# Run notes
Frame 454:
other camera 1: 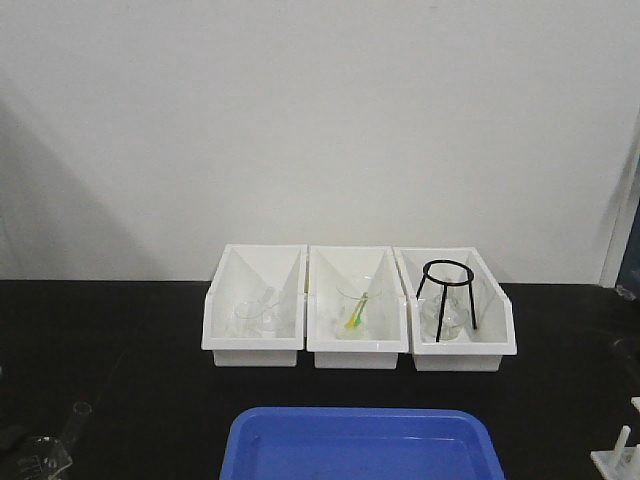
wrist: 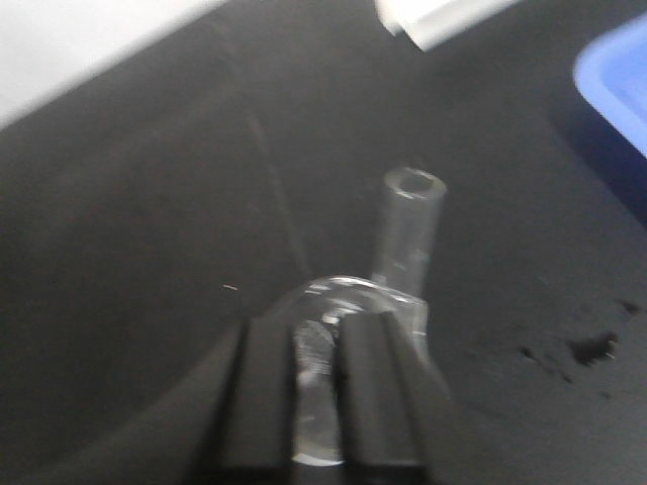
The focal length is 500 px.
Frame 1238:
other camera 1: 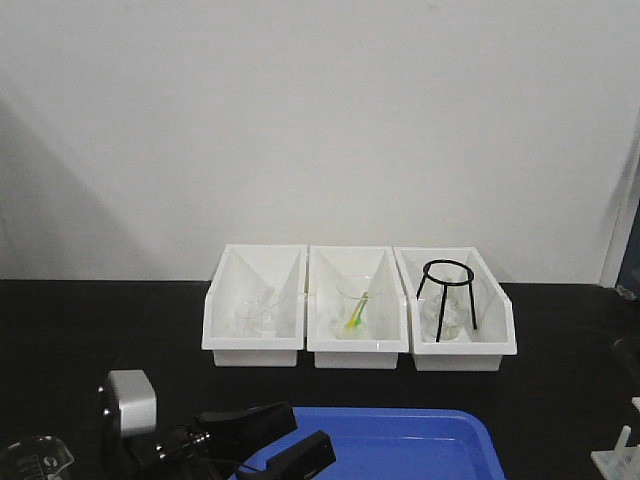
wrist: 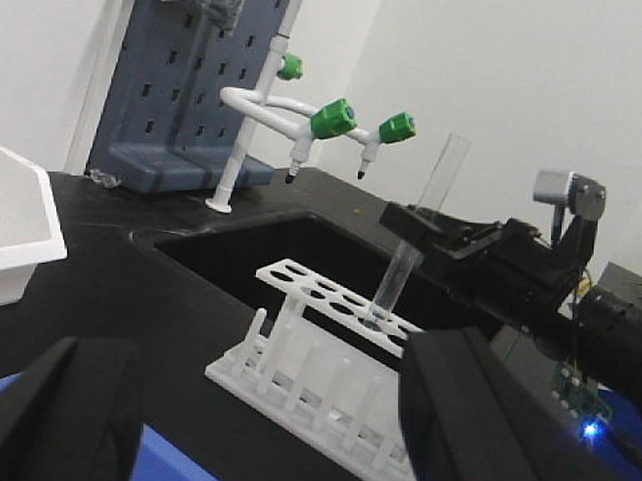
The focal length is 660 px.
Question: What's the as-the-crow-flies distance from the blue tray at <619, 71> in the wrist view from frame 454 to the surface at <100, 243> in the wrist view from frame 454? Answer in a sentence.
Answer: Taking depth into account, the blue tray at <619, 71> in the wrist view from frame 454 and the surface at <100, 243> in the wrist view from frame 454 are 0.440 m apart.

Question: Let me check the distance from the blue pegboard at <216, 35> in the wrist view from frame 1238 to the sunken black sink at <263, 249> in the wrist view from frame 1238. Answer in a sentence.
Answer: distance from the blue pegboard at <216, 35> in the wrist view from frame 1238 to the sunken black sink at <263, 249> in the wrist view from frame 1238 is roughly 0.355 m

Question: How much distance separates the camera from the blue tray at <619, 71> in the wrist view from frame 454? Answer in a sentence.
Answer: The blue tray at <619, 71> in the wrist view from frame 454 is at a depth of 0.326 m.

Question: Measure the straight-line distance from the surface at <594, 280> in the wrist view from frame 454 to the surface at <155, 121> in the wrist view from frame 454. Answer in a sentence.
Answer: In the real scene, the surface at <594, 280> in the wrist view from frame 454 and the surface at <155, 121> in the wrist view from frame 454 are separated by 0.440 m, point to point.

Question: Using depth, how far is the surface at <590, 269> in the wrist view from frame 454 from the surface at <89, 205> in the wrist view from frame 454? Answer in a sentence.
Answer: The surface at <89, 205> in the wrist view from frame 454 lies at a distance from the surface at <590, 269> in the wrist view from frame 454 of about 0.445 m.

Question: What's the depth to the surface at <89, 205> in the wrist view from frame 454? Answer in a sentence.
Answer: The depth of the surface at <89, 205> in the wrist view from frame 454 is 0.510 m.

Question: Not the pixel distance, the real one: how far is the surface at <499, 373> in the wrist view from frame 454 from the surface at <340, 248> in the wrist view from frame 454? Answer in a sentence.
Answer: The surface at <499, 373> in the wrist view from frame 454 and the surface at <340, 248> in the wrist view from frame 454 are 0.136 m apart.

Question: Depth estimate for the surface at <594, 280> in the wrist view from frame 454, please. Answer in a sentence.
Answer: Seen from the camera, the surface at <594, 280> in the wrist view from frame 454 lies at a depth of 0.290 m.

